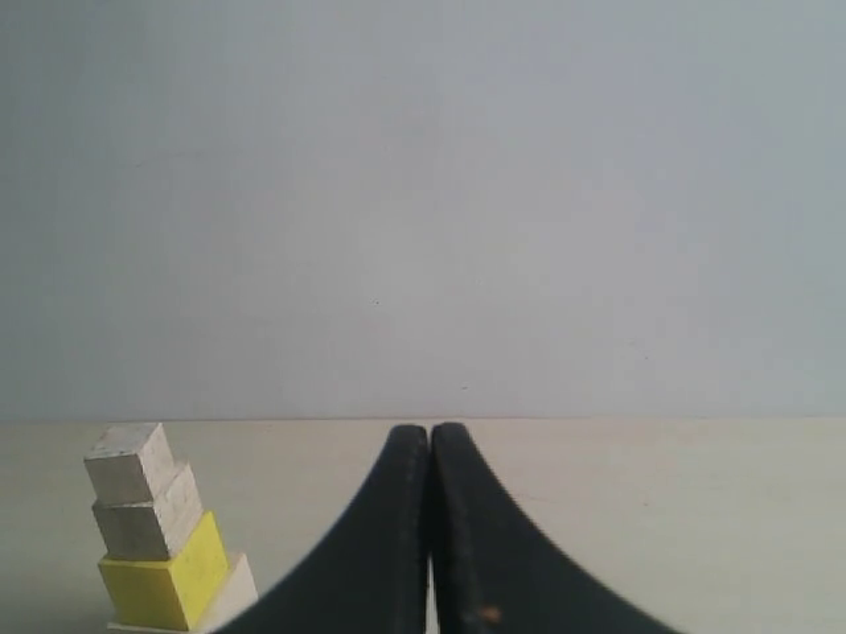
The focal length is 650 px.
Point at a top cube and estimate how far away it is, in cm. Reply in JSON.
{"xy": [130, 465], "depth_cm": 43.9}
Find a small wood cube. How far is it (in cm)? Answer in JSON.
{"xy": [146, 531], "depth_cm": 45.7}
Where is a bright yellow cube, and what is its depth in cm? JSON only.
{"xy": [165, 595], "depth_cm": 47.0}
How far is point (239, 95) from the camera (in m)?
0.72
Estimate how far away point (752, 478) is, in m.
0.66
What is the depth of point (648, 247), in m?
0.69
